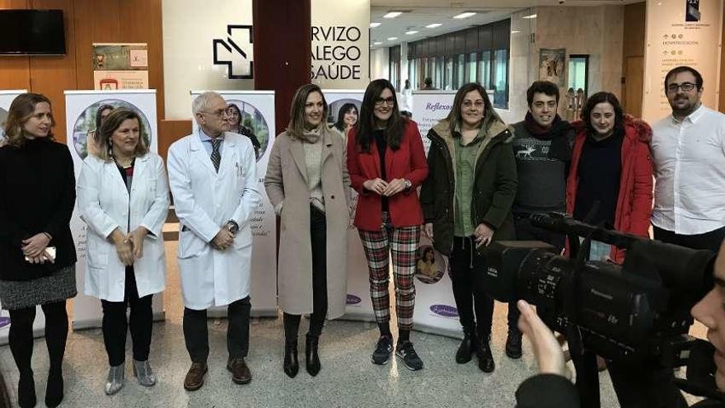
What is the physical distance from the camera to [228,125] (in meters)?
3.92

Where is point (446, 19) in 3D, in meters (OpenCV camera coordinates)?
(1.95, -4.27, 14.80)

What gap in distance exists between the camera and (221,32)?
8.05m

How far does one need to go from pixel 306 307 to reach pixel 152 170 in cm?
105

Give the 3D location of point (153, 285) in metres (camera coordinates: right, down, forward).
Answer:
(-1.04, 0.41, 3.20)

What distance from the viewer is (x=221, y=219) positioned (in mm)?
3227

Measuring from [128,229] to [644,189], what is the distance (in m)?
2.59

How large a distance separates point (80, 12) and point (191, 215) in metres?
6.27

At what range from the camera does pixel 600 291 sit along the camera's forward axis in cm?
109

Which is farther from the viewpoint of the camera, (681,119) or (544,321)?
(681,119)

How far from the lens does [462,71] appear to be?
18156 mm

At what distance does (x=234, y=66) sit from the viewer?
8.13 m

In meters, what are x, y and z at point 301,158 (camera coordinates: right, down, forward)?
(-0.32, -0.24, 3.35)

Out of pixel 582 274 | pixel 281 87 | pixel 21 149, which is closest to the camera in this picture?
pixel 582 274

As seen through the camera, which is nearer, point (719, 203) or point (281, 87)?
point (719, 203)

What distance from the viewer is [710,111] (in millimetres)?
3291

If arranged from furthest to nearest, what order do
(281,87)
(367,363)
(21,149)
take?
1. (281,87)
2. (367,363)
3. (21,149)

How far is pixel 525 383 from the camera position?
1026 mm

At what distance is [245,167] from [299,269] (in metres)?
0.60

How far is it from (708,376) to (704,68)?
9647 mm

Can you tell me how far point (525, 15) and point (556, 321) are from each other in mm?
13050

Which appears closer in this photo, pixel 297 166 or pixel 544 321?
pixel 544 321

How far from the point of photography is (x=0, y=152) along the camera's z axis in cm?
292
